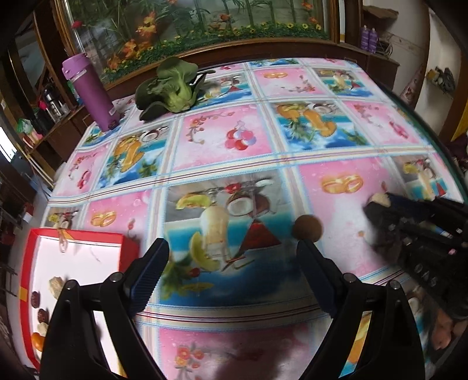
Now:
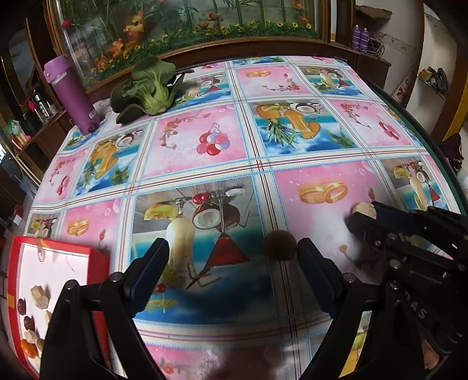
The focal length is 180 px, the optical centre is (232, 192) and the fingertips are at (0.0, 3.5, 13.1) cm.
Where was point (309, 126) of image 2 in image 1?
[326, 125]
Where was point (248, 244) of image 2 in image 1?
[279, 228]
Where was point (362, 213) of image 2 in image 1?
[377, 202]
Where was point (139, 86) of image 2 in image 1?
[163, 84]
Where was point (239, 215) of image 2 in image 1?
[269, 203]
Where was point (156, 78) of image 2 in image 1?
[180, 77]
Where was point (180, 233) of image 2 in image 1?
[214, 220]
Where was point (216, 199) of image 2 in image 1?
[247, 189]
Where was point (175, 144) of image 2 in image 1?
[203, 139]
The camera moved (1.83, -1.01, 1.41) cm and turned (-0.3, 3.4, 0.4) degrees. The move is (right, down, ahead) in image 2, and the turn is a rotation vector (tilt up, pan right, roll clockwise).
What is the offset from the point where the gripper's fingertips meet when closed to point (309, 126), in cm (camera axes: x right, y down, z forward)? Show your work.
In image 1: (326, 125)
Lens distortion: too large to triangulate
Depth by eye: about 20.4 cm
Right of the camera: about 9.8 cm
Down from the camera: about -8.5 cm
From the fingertips = (right, down, depth) - fingertips = (9.8, -8.5, 20.4) - (0.0, 3.5, 13.1) = (9.8, -12.0, 7.3) cm
Between the fingers? no
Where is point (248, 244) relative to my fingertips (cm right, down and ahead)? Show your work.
In image 1: (279, 228)
Lens distortion: small
Corrected for the turn = (279, 228) rotated by (0.3, -3.4, -0.4) degrees = (268, 226)
Parallax in x = 268 - 248 = 20 px
Pixels from centre = 268 - 232 = 36 px
Depth = (focal length * move right - pixels from centre * move ahead) / parallax = (180 * 1.83 - 36 * 1.41) / 20 = (329.4 - 50.76) / 20 = 278.64 / 20 = 13.9 cm
Right of the camera = (x - centre x) * depth / focal length = (248 - 232) * 13.9 / 180 = 1.2 cm
Down from the camera = (y - centre y) * depth / focal length = (244 - 192) * 13.9 / 180 = 4.0 cm
From the fingertips = (right, down, depth) - fingertips = (1.2, 4.0, 13.9) - (0.0, 3.5, 13.1) = (1.2, 0.5, 0.8) cm
Between the fingers? maybe
